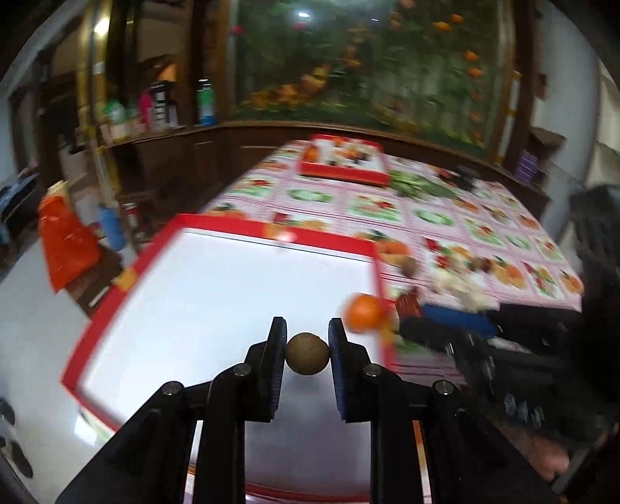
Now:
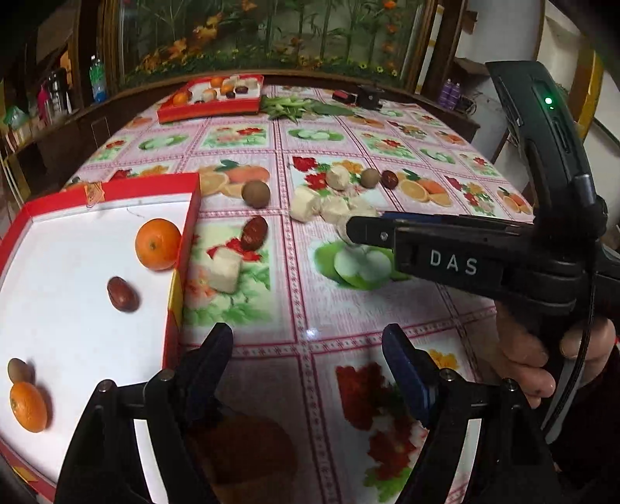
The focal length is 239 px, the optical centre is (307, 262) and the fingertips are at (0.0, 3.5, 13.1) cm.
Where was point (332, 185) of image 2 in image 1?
[453, 267]
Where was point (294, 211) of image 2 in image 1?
[434, 285]
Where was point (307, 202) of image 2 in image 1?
[442, 280]
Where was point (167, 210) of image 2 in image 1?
[345, 264]
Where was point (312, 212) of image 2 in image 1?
[446, 288]
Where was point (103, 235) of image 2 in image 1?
[289, 271]
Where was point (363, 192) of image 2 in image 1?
[471, 274]
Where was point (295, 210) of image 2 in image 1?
[435, 284]
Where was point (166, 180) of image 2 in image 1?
[344, 242]
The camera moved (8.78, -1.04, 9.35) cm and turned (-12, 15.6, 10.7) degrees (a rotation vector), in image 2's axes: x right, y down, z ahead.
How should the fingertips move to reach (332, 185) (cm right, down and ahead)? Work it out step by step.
Match in image 1: (453, 267)
Lens distortion: too large to triangulate
Estimated depth ≈ 24.0 cm
Right of the camera ≈ 2.6 cm
Down from the camera ≈ -8.1 cm
From the fingertips = (right, down, depth) − fingertips = (2.6, -8.1, 24.0) − (0.0, 3.5, 13.1) = (2.6, -11.6, 10.9) cm
Between the fingers? no
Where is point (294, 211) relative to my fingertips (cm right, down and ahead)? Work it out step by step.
Match in image 1: (434, 285)
Lens distortion: too large to triangulate
Estimated depth ≈ 19.0 cm
Right of the camera = (x − centre x) × depth / focal length = (294 − 307) × 19.0 / 239 = -1.0 cm
Down from the camera = (y − centre y) × depth / focal length = (211 − 262) × 19.0 / 239 = -4.1 cm
From the fingertips = (right, down, depth) − fingertips = (-1.0, -4.1, 19.0) − (0.0, 3.5, 13.1) = (-1.0, -7.6, 5.9) cm
Between the fingers? no
